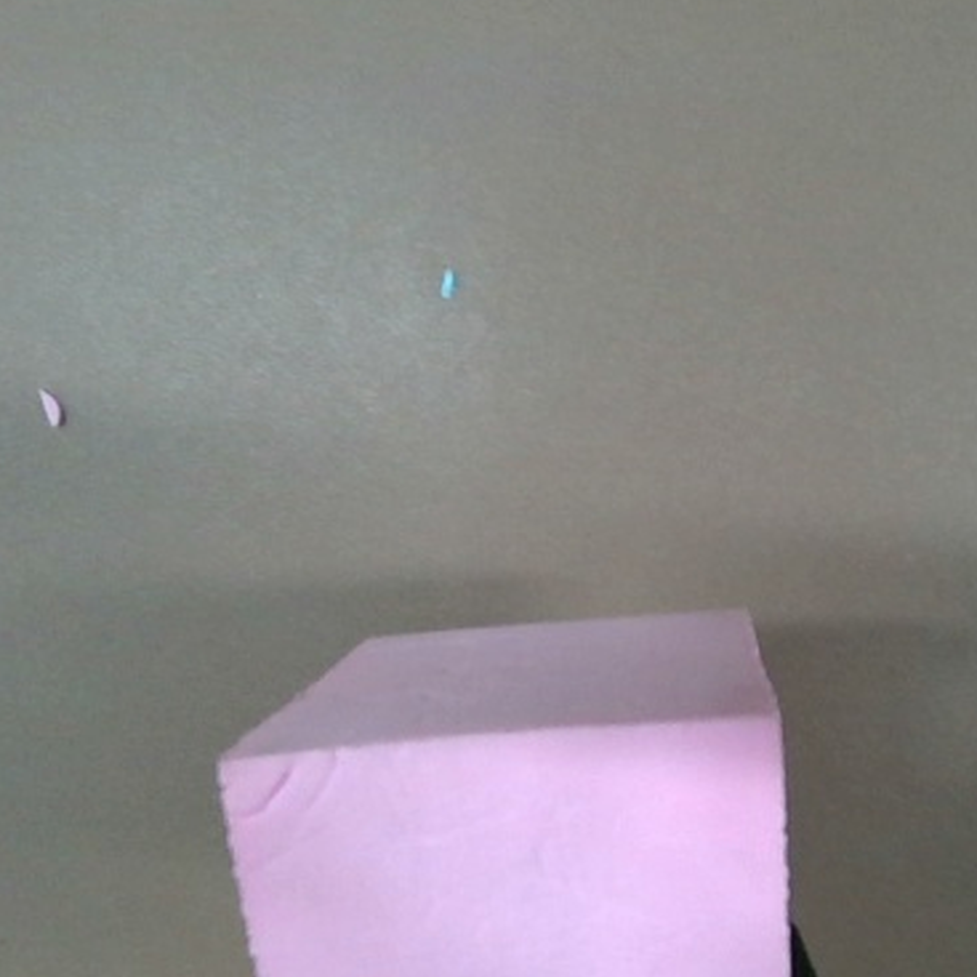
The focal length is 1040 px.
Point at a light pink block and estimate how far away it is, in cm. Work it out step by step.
Pixel: (509, 834)
Edges: (251, 940), (787, 902)
Apparent span = sqrt((787 - 251)**2 + (940 - 902)**2) = 537 px
Actual span ~ 6.3 cm
Distance from the camera = focal length * actual span / apparent span = 1040 * 6.3 / 537 = 12.2 cm
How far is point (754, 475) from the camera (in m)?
0.23
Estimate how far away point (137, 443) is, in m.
0.24
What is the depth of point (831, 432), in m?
0.23
